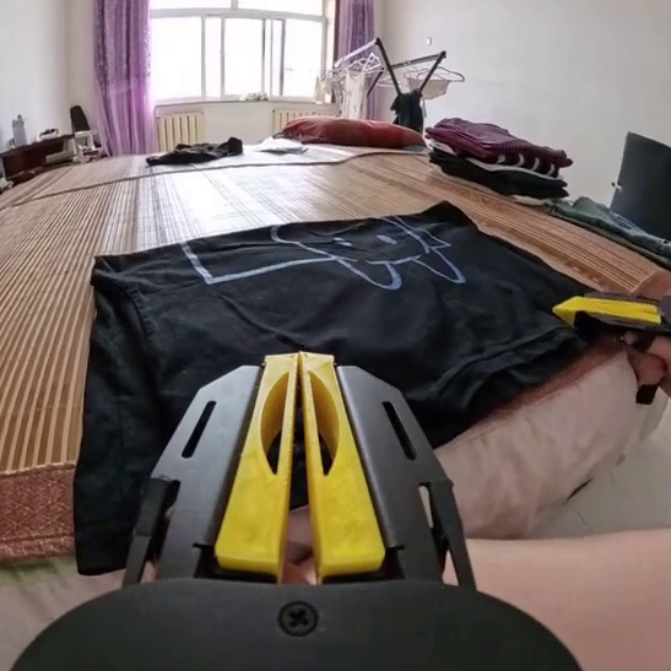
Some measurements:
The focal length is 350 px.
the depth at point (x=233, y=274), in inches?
20.2
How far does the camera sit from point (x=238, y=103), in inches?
173.3
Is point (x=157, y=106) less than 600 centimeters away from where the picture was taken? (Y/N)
Y
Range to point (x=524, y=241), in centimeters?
79.9
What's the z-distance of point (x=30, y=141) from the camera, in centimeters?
198.6
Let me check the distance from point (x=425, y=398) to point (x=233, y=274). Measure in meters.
0.346
